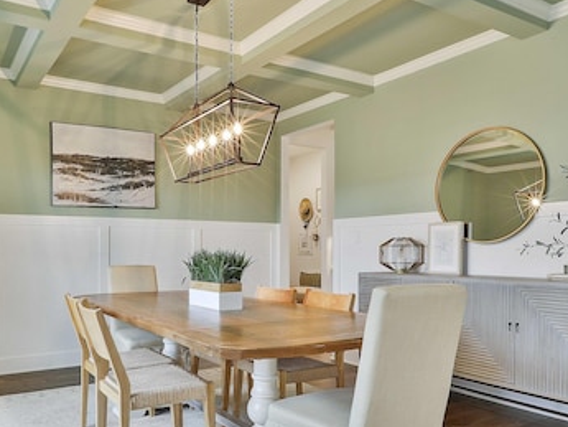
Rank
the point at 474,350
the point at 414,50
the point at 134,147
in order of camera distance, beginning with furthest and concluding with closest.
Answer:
the point at 134,147, the point at 414,50, the point at 474,350

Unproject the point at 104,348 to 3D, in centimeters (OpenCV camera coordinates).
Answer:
(-82, 62, 223)

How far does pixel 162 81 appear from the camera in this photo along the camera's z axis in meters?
4.84

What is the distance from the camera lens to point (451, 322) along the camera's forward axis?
1.87 m

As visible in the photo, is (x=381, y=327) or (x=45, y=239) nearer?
(x=381, y=327)

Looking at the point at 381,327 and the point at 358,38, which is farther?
the point at 358,38

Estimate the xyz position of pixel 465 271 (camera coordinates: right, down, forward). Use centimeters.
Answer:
(135, 45, 402)

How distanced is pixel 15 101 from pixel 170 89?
1418 mm

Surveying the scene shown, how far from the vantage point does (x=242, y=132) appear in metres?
2.90

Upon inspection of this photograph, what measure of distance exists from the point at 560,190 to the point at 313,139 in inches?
157

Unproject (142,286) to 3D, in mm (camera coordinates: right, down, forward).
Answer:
(-1169, 598, 4095)

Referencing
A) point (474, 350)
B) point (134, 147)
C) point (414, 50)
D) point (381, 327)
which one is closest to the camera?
point (381, 327)

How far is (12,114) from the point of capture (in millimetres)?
4422

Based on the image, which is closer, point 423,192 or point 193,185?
point 423,192

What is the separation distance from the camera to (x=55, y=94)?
4.65 meters

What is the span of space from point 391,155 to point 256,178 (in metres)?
1.71

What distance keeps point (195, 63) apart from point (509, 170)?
251 cm

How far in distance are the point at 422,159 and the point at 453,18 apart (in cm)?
110

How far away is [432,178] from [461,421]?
1.89 metres

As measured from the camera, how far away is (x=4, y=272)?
4220 millimetres

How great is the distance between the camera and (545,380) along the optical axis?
3.13 meters

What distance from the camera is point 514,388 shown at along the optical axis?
3.28 metres

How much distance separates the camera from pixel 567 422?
3.35 m
